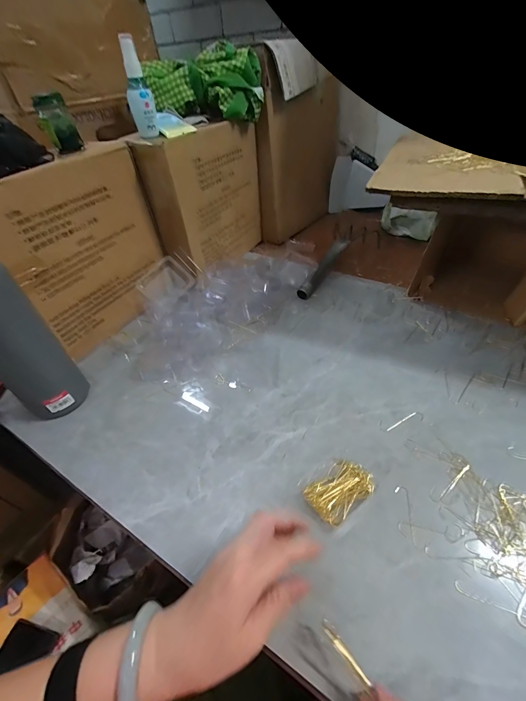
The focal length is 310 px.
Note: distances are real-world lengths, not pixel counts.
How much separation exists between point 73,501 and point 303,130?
38.51 inches

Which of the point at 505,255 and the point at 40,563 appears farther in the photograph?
the point at 505,255

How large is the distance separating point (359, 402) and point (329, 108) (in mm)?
820

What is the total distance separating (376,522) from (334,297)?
0.42 meters

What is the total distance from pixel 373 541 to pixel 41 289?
540mm

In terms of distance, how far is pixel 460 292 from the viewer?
0.61m

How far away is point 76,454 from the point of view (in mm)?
409

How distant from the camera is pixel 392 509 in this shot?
32.6cm

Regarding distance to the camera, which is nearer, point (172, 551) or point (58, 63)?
point (172, 551)

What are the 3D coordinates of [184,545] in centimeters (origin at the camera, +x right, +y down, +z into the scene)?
(-8.1, 20.4, 32.4)

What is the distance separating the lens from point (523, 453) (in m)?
0.36

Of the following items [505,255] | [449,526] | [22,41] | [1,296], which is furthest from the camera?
[505,255]

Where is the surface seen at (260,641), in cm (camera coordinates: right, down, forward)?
(-0.1, 21.0, 22.1)

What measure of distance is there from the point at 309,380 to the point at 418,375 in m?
0.16

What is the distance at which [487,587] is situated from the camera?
0.27 meters

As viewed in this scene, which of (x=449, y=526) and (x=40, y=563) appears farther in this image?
(x=40, y=563)

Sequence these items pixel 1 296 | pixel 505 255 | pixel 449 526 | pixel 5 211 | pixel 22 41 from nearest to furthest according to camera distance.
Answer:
pixel 449 526, pixel 1 296, pixel 5 211, pixel 22 41, pixel 505 255

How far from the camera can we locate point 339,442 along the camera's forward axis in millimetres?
390

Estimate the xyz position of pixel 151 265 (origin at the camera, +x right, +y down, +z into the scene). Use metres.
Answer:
(-0.221, -0.169, 0.630)

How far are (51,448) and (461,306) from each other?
707mm

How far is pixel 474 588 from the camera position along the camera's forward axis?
0.27 m

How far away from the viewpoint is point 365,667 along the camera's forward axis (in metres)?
0.24

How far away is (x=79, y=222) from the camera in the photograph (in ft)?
1.60
